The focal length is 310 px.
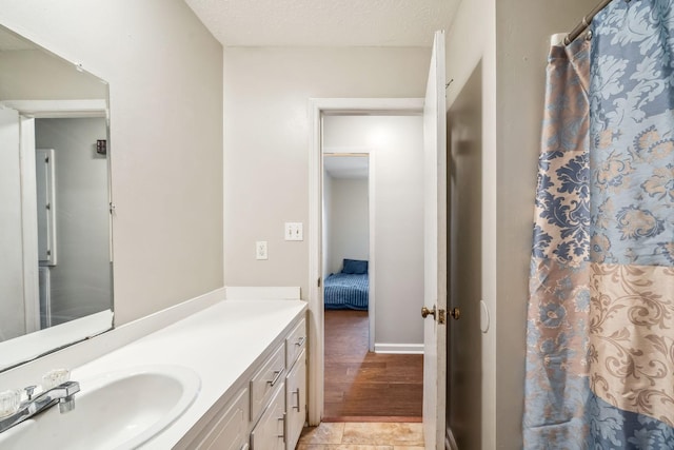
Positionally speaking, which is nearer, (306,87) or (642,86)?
(642,86)

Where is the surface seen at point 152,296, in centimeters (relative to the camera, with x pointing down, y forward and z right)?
(31, 133, -80)

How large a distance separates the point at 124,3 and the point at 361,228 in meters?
5.43

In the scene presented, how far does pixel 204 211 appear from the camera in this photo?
177 cm

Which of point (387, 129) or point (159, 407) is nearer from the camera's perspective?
point (159, 407)

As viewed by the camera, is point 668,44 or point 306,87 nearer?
point 668,44

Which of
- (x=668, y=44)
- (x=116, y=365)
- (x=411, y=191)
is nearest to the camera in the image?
(x=668, y=44)

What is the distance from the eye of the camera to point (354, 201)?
6461 millimetres

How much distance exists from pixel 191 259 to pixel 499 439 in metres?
1.56

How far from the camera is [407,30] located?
179 centimetres

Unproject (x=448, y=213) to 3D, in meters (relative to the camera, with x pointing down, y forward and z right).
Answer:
(-0.07, 1.89, 0.68)

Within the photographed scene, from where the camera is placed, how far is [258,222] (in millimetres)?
1982

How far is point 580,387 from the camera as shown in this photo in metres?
0.97

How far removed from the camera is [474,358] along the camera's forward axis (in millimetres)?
1372

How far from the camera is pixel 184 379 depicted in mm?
876

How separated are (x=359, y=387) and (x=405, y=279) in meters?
1.08

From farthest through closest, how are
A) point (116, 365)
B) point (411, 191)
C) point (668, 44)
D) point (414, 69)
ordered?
1. point (411, 191)
2. point (414, 69)
3. point (116, 365)
4. point (668, 44)

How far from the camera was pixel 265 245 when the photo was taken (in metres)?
1.97

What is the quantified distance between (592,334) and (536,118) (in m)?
0.72

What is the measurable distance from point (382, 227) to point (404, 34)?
66.4 inches

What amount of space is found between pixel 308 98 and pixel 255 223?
869mm

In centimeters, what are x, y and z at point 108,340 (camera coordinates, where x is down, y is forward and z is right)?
(42, 110, -82)

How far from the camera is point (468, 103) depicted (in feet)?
4.71
